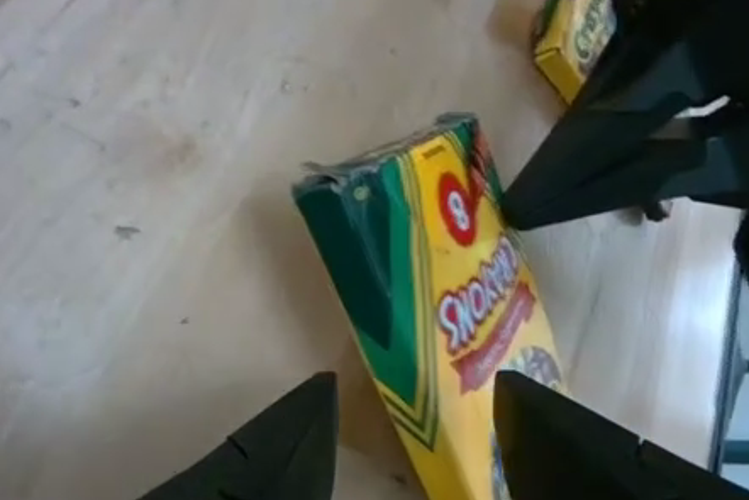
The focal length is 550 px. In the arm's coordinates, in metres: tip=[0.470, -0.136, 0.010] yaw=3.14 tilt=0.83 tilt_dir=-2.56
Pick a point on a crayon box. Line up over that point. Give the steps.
Crayon box: pixel (443, 307)
Going straight down, the gripper lands at: (417, 390)
Offset right in the image ~ 0.011 m
Offset up in the image ~ 0.017 m
Image right, in the arm's axes = (cos(yaw), sin(yaw)) = (cos(3.14), sin(3.14)) = (-1.000, 0.002)
Image up, in the arm's axes = (-sin(yaw), cos(yaw)) = (-0.002, -1.000)
Move = offset right * image right + offset up * image up = 0.011 * (-1.000, 0.002) + 0.017 * (-0.002, -1.000) = (-0.011, -0.017) m
Goal = tip + move = (0.470, -0.136) + (-0.011, -0.017) = (0.459, -0.153) m
Distance to move = sqrt((-0.011)**2 + (-0.017)**2) = 0.02025 m
Lined up before moving (within 0.02 m)? 0.02025 >= 0.02, so no
